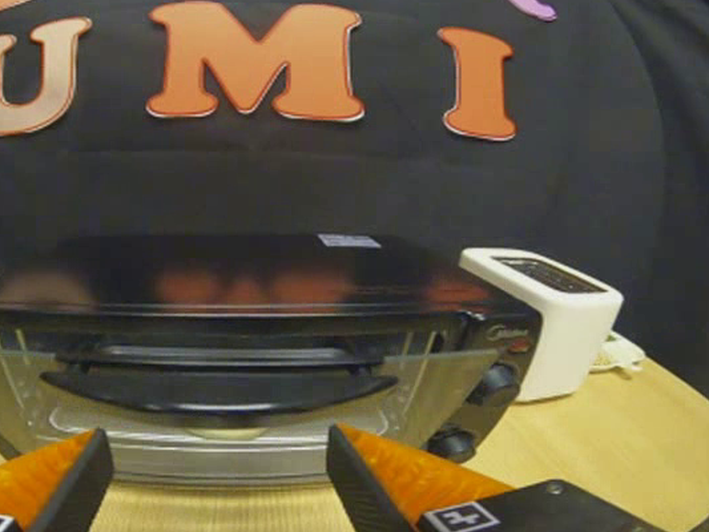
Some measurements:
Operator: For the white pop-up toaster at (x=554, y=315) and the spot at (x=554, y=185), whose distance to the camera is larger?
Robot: The spot at (x=554, y=185)
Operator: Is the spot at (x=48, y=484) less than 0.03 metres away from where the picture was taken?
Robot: Nope
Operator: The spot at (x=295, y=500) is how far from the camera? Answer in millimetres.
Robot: About 276 millimetres
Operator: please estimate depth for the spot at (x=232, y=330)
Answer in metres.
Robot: About 0.221 metres
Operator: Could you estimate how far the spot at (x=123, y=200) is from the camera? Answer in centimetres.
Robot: About 66.3 centimetres
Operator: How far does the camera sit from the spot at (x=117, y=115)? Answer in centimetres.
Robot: About 60.6 centimetres
